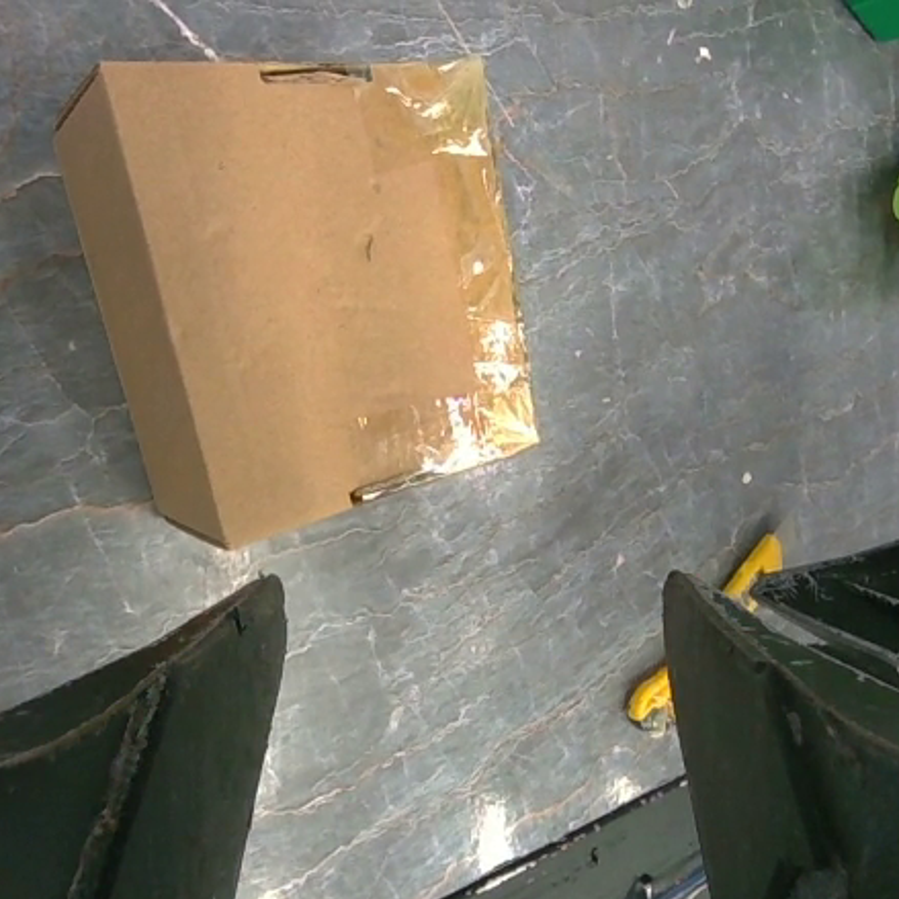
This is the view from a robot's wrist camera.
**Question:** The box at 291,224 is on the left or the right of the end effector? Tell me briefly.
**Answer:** Relative to my fingers, the box at 291,224 is on my left.

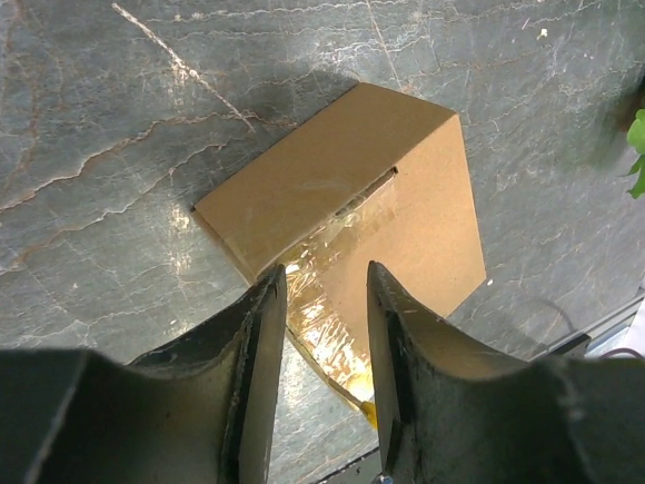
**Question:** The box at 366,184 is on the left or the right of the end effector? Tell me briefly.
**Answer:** Relative to my fingers, the box at 366,184 is on my right.

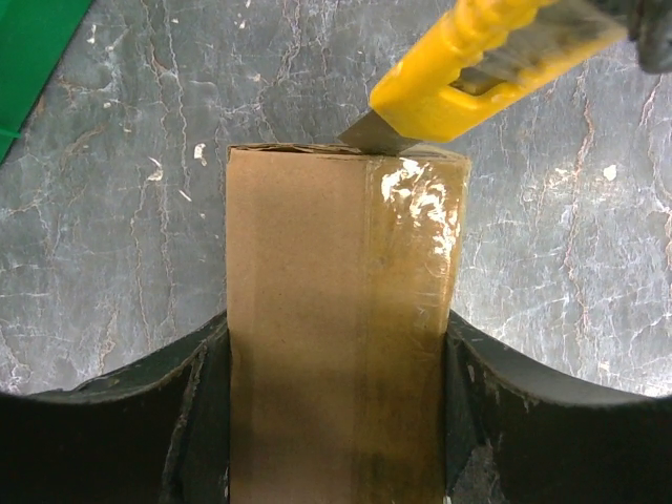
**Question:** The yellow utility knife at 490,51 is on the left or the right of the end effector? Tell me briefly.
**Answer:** Relative to my fingers, the yellow utility knife at 490,51 is on my right.

